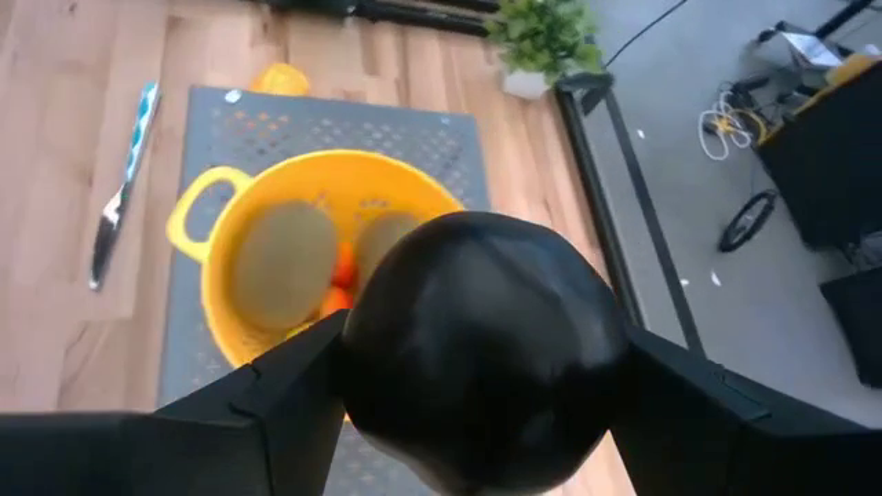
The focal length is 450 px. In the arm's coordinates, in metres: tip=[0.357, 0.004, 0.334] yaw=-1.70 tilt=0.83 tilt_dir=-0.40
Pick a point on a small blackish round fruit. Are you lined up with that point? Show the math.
Small blackish round fruit: at (480, 350)
Where the gripper would land if lowered straight down: (480, 326)
Gap right in the picture ≈ -0.012 m
Gap up in the picture ≈ -0.013 m
Picture right, in the arm's axes = (cos(yaw), sin(yaw)) = (cos(-1.70), sin(-1.70)) = (-0.129, -0.992)
Picture up, in the arm's axes = (-sin(yaw), cos(yaw)) = (0.992, -0.129)
Move = gap right * picture right + gap up * picture up = -0.012 * (-0.129, -0.992) + (-0.013) * (0.992, -0.129) = (-0.011, 0.014) m
Goal = tip + move = (0.357, 0.004) + (-0.011, 0.014) = (0.346, 0.018) m
Length of the move = sqrt((-0.011)^2 + 0.014^2) = 0.018 m
Lined up (within 0.02 m)? 0.018 < 0.02, so yes
